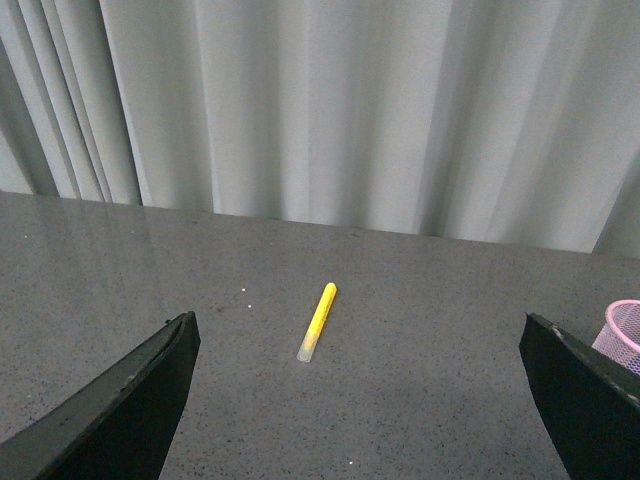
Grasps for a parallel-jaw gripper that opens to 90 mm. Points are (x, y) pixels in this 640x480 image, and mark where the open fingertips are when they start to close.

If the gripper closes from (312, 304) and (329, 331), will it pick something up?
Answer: No

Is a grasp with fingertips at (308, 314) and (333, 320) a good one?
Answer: Yes

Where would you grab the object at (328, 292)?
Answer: [[307, 313], [335, 319]]

